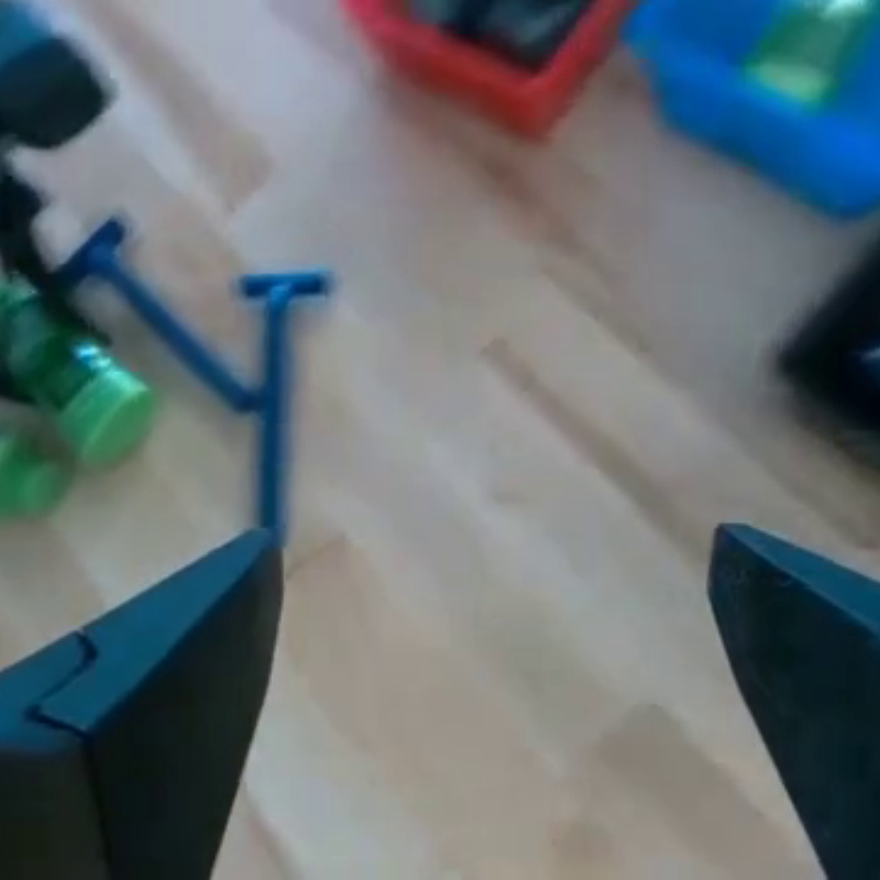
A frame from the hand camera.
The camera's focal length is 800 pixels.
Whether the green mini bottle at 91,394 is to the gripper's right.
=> Nope
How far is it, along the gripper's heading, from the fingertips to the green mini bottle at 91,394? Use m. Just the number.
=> 0.204
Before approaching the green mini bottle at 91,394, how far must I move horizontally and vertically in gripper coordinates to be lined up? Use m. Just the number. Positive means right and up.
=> [-0.148, -0.039]
